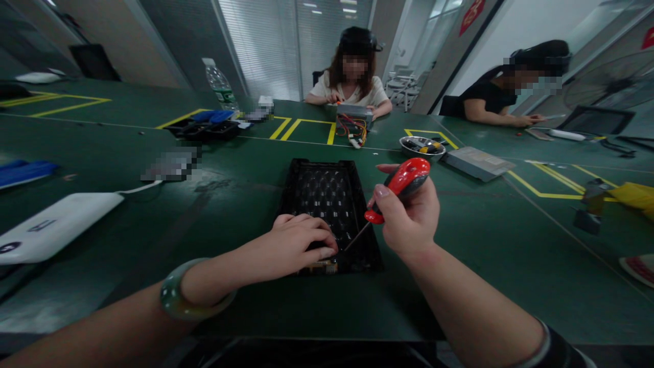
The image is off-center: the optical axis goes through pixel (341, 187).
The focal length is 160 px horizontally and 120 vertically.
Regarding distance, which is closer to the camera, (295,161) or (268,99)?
(295,161)

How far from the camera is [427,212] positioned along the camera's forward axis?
158mm

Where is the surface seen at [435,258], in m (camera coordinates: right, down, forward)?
(0.104, 0.104, 0.175)

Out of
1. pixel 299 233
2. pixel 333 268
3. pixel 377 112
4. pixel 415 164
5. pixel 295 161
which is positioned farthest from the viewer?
pixel 377 112

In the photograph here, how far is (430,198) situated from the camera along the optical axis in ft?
0.53

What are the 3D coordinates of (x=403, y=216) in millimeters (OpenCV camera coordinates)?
(58, 36, 148)

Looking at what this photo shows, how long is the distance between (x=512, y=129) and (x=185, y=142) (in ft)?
5.85

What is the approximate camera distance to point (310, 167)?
456 mm

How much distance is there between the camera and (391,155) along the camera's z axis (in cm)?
58.9

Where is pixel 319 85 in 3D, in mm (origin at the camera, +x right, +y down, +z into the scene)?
(-139, -853, 1006)

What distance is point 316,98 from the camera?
3.202ft

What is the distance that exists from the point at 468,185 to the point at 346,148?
1.414 feet

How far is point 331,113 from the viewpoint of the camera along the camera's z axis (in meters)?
1.00

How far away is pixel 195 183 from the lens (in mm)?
393

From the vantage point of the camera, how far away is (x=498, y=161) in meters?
0.54

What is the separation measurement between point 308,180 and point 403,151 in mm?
397

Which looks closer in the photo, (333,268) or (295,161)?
(333,268)

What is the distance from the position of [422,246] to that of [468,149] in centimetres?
65.8

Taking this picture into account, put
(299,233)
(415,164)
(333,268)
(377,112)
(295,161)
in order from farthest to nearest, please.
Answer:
(377,112) > (295,161) > (333,268) > (299,233) > (415,164)

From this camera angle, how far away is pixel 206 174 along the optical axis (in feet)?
1.36

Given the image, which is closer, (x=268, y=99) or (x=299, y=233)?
(x=299, y=233)

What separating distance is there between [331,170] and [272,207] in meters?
0.22

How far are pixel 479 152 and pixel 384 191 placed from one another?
0.67 m
